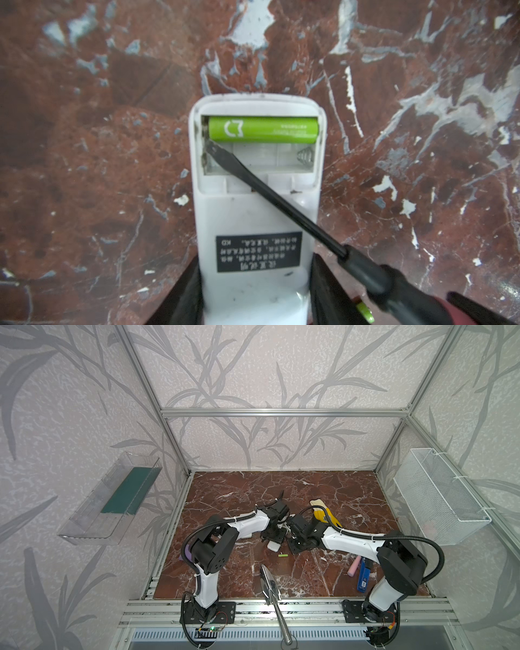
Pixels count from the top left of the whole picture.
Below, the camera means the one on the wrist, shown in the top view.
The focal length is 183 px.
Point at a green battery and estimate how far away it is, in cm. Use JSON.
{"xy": [263, 129], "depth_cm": 6.9}
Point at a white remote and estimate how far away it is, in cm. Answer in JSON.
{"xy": [252, 214], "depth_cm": 7.4}
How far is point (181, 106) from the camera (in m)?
0.08
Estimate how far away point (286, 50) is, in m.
0.08
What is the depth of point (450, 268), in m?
0.13
